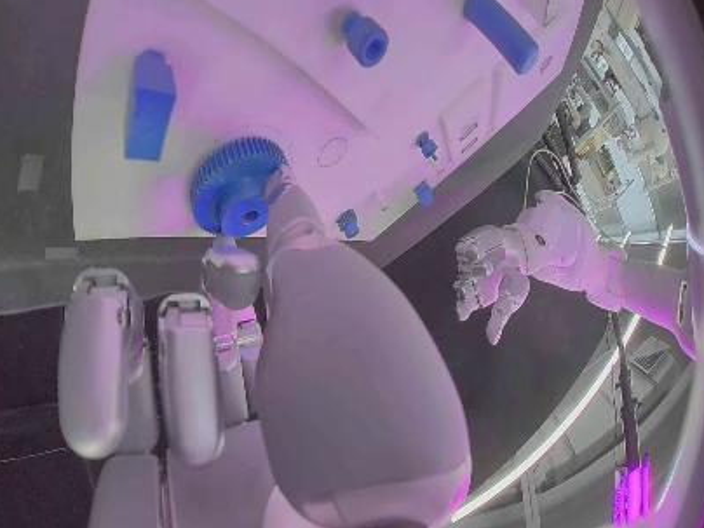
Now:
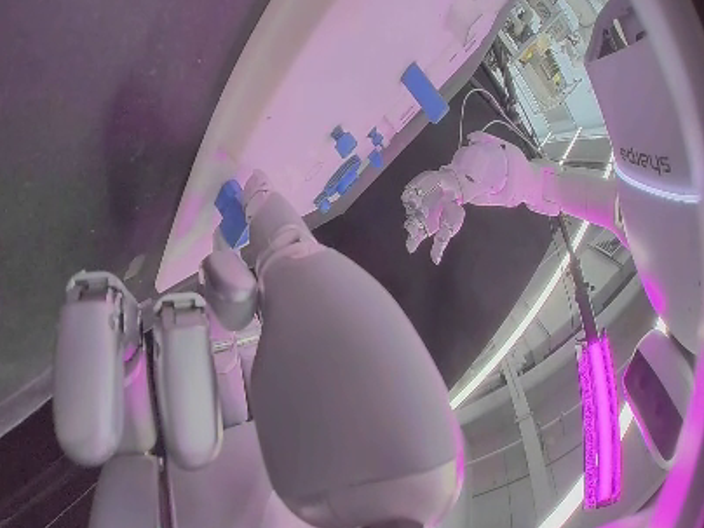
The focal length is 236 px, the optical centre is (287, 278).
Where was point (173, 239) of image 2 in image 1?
[88, 147]
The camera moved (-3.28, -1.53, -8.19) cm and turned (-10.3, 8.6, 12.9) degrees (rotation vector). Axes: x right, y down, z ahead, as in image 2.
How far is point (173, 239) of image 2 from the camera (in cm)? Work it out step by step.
Match in image 1: (88, 147)
Lens distortion: too large to triangulate
Depth by eye ≈ 13.3 cm
